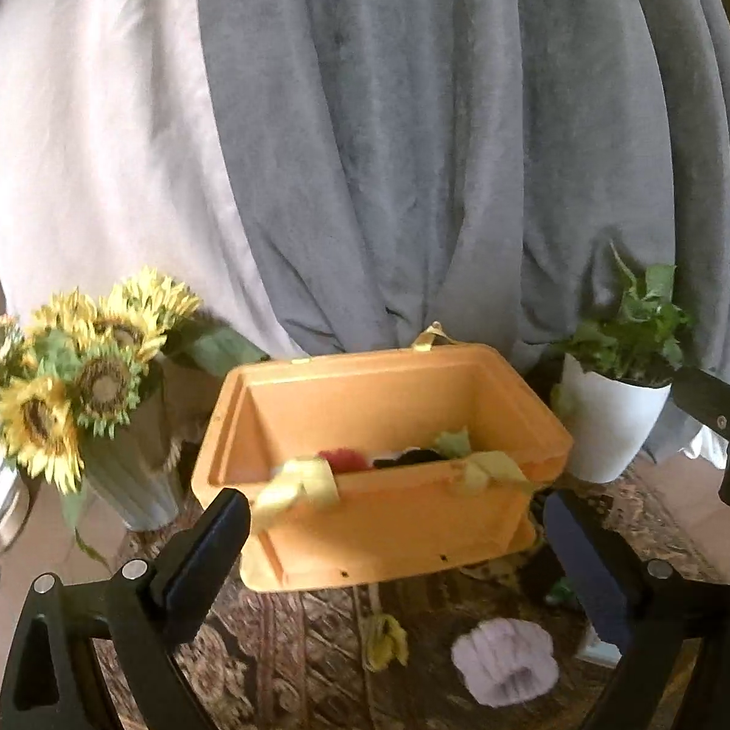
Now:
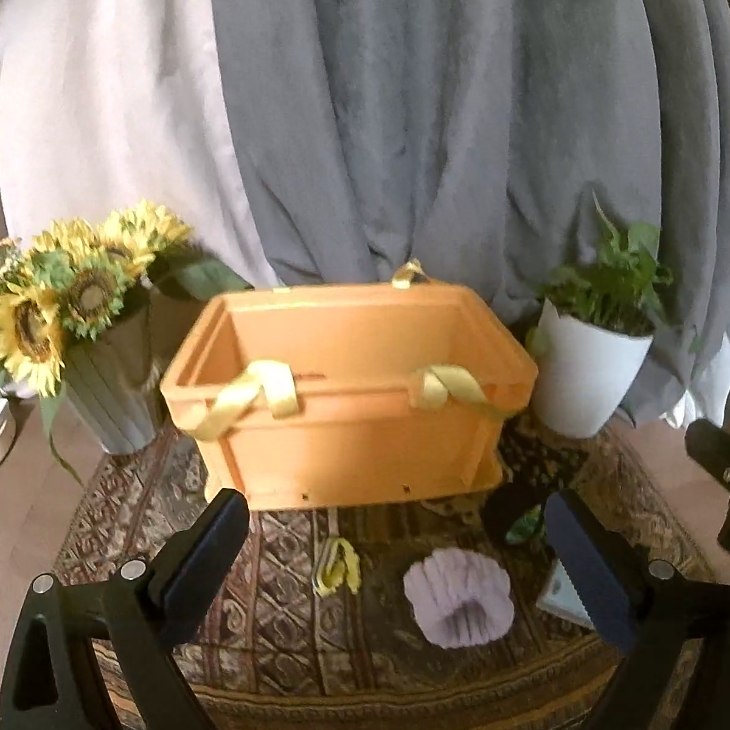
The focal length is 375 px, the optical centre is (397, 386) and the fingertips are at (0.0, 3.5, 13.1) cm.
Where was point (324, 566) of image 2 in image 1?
[373, 643]
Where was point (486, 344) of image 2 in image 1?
[515, 409]
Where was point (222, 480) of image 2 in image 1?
[260, 566]
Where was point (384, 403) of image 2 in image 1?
[424, 491]
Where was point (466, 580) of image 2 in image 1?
[515, 650]
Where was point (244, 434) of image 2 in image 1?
[283, 525]
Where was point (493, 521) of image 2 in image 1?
[532, 585]
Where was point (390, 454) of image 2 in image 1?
[427, 529]
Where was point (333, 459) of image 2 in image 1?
[370, 538]
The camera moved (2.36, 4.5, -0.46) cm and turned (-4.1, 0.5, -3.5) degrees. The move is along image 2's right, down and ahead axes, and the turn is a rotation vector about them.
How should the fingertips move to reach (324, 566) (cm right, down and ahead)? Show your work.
Same point in image 1: (373, 643)
Lens distortion: too large to triangulate
Estimated depth ≈ 26.7 cm
Right of the camera ≈ -5.7 cm
Down from the camera ≈ 14.2 cm
From the fingertips = (right, down, depth) − fingertips = (-5.7, 14.2, 26.7) − (0.0, 3.5, 13.1) = (-5.7, 10.7, 13.6) cm
Would the fingertips close on that exact spot? no
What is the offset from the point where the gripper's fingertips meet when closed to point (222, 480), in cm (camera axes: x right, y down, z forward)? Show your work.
Same point in image 1: (260, 566)
Lens distortion: too large to triangulate
Estimated depth ≈ 30.4 cm
Right of the camera ≈ -15.8 cm
Down from the camera ≈ 8.5 cm
From the fingertips = (right, down, depth) − fingertips = (-15.8, 8.5, 30.4) − (0.0, 3.5, 13.1) = (-15.8, 5.0, 17.3) cm
Would the fingertips close on that exact spot? no
